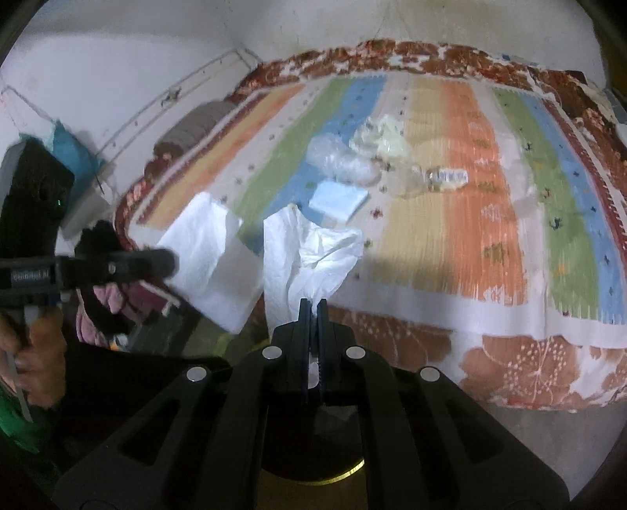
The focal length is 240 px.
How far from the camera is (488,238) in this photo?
27.8cm

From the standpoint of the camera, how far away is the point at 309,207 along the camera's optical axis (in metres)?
0.419

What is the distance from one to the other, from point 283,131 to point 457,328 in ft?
2.078

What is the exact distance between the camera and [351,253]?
5.48 inches

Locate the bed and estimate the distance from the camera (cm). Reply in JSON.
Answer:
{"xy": [450, 220], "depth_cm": 31.7}

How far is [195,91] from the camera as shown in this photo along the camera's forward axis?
99.9 cm

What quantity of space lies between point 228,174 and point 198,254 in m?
0.502

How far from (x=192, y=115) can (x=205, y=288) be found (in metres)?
1.129

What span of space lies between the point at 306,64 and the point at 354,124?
0.781 m

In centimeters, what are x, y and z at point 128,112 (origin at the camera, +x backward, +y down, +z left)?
(-75.9, -64.5, 87.1)

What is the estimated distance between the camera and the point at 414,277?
287mm

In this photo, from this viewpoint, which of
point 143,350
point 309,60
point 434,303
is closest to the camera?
point 434,303

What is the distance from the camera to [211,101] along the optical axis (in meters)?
0.975

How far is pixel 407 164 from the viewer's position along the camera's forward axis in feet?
1.328

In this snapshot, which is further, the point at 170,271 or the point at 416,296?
the point at 416,296

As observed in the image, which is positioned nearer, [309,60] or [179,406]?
[179,406]

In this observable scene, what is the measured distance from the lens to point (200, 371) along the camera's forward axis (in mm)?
66

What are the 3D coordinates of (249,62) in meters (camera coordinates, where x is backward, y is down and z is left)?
(-1.188, -1.203, 0.398)
